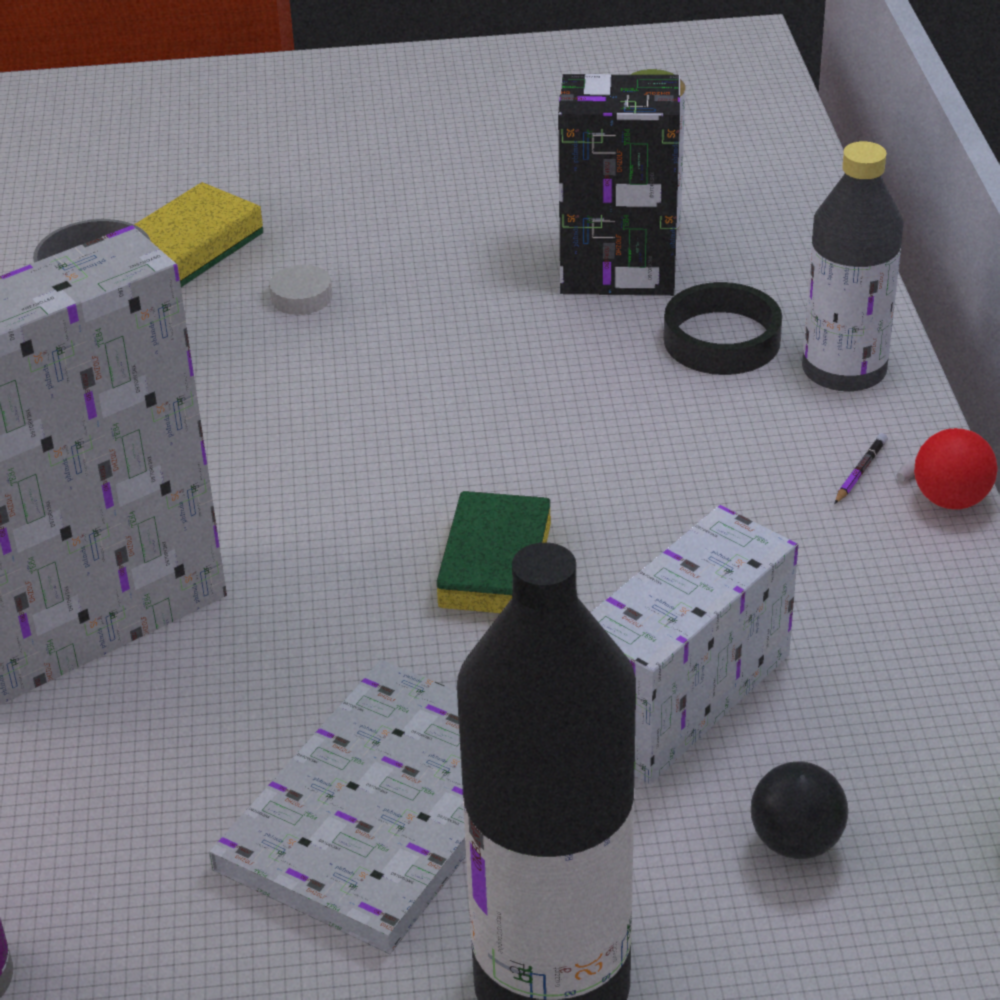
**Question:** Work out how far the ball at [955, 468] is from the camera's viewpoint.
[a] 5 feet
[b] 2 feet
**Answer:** a

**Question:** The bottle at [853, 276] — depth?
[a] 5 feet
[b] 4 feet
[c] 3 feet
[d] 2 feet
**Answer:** a

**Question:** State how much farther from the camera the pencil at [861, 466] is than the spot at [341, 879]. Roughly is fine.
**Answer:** 1 foot

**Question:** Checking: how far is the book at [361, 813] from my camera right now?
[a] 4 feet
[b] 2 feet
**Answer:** a

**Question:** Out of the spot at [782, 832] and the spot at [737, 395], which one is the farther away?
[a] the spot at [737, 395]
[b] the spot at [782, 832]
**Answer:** a

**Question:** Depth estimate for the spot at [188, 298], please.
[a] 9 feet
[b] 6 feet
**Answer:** b

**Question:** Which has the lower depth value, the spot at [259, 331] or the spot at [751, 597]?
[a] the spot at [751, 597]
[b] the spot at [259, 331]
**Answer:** a

